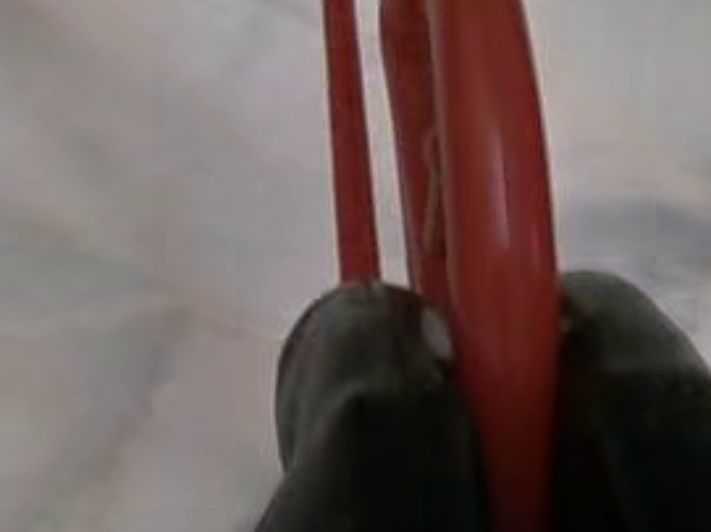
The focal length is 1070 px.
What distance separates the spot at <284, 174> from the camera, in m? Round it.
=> approx. 0.66 m
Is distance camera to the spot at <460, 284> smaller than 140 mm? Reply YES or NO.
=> YES
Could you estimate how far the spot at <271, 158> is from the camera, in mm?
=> approx. 658 mm
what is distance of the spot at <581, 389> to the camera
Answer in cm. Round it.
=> approx. 7 cm
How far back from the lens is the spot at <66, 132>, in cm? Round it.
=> approx. 67 cm
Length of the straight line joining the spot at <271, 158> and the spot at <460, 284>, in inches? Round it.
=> approx. 23 in
